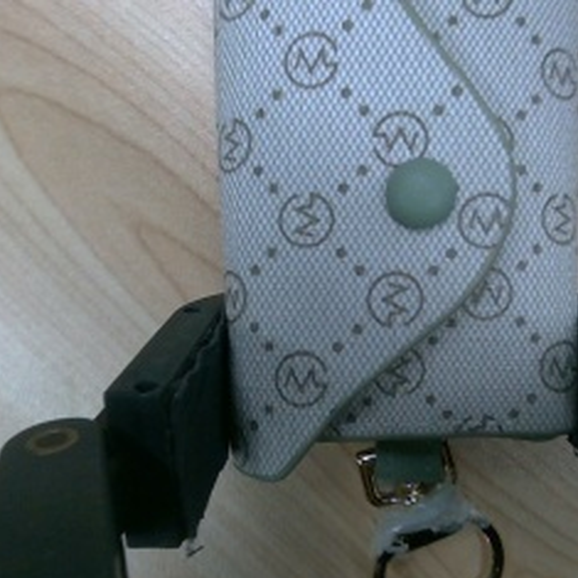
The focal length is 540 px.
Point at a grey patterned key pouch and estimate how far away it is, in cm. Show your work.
Position in the image: (402, 210)
Edge pixels: (225, 239), (574, 239)
Size in pixels = 574 - 225 = 349 px
True size ~ 5.0 cm
Distance from the camera = focal length * true size / size in pixels = 540 * 5.0 / 349 = 7.7 cm
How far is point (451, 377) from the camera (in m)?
0.08
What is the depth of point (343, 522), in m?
0.11
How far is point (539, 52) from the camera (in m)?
0.07
